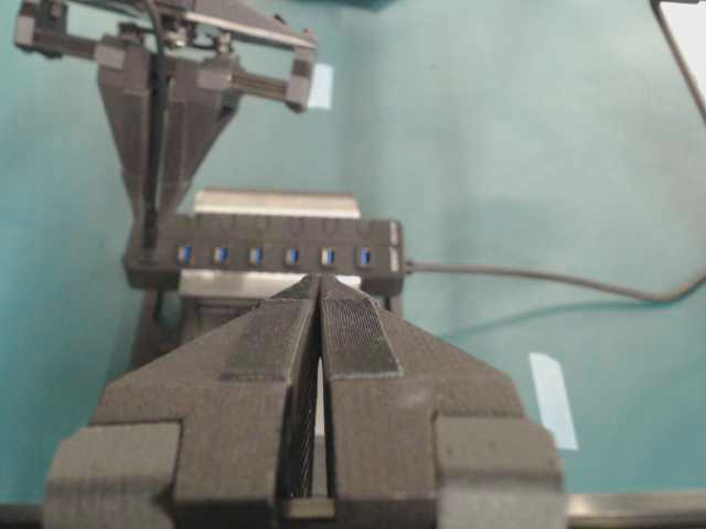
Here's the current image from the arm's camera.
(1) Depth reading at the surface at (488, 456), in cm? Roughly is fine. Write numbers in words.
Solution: seven centimetres
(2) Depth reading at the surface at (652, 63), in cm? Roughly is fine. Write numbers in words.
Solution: sixty-five centimetres
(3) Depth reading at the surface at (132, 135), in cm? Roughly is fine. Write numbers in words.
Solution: thirty-three centimetres
